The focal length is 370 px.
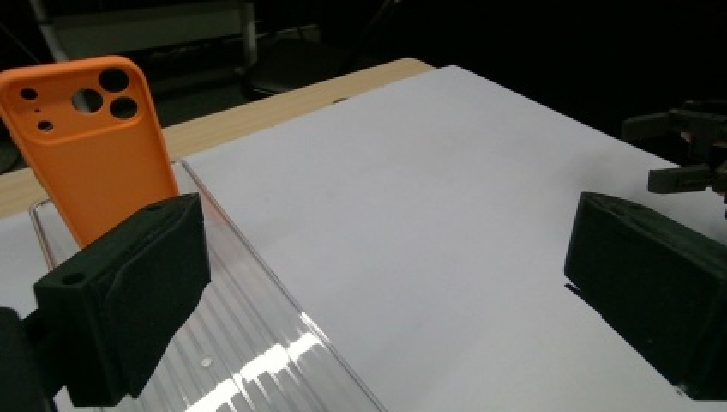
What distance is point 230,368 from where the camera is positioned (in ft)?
0.813

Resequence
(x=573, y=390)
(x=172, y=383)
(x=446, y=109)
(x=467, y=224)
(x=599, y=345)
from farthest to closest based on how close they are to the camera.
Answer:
(x=446, y=109) > (x=467, y=224) > (x=599, y=345) > (x=573, y=390) > (x=172, y=383)

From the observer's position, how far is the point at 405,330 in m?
0.285

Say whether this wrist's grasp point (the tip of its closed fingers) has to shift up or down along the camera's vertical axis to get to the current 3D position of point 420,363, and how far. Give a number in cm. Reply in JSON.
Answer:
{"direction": "down", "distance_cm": 11.1}

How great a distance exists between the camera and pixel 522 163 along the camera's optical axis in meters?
0.474

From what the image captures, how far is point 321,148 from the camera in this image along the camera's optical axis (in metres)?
0.446

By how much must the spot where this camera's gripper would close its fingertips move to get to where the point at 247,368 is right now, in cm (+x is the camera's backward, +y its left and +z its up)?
(-13.8, 8.7, -10.7)

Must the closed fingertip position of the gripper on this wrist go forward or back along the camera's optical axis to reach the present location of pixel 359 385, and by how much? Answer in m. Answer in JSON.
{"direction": "forward", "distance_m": 0.138}

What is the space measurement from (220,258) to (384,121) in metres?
0.294

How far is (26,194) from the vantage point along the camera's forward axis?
0.363 meters

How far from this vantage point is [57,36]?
4.074ft

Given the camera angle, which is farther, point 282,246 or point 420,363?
point 282,246

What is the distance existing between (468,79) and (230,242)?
0.508 meters

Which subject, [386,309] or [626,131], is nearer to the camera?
[386,309]

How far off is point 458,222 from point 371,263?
110 mm

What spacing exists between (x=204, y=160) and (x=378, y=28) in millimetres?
577

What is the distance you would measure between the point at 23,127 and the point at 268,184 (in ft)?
0.660

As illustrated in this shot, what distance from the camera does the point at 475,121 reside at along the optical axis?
1.776ft

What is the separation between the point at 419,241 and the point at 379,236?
3.8 cm

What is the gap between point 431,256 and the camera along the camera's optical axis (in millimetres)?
343

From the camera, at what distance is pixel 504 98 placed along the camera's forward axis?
60.9 cm

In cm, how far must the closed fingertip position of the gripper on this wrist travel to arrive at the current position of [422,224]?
26.7

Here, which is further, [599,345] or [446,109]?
[446,109]

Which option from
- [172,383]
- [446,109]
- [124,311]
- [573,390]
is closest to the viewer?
[124,311]

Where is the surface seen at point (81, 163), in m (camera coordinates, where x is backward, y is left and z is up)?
(-0.243, 0.185, 0.028)

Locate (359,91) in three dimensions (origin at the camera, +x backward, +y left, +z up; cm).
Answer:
(-60.6, 0.6, 18.6)

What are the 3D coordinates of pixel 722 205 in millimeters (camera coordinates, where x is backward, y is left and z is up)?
(-455, -443, 2)
